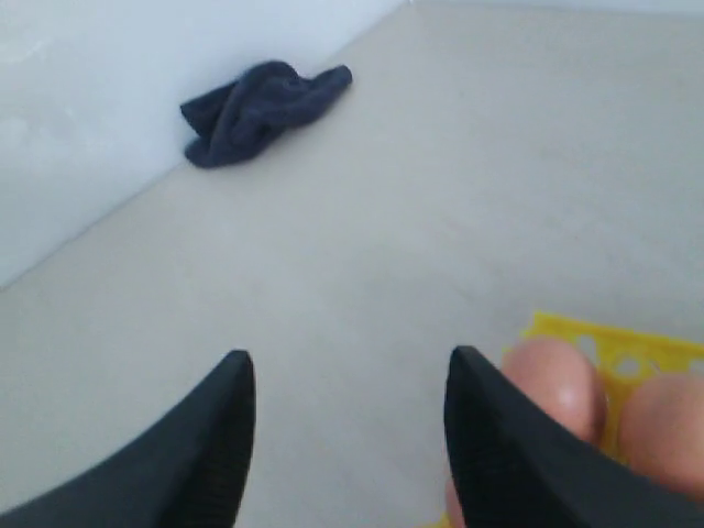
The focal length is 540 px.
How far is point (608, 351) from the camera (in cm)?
24.8
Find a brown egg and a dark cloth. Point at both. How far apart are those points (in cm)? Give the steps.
Brown egg: at (546, 367), depth ≈ 21.4 cm
Dark cloth: at (238, 118), depth ≈ 58.8 cm
Gap across the image ≈ 27.0 cm
Depth gap = 58.8 − 21.4 = 37.4 cm
Total distance = √(gap across the image² + depth gap²) = √(27.0² + 37.4²) = 46.1 cm
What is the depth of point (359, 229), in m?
0.440
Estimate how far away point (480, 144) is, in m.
0.461
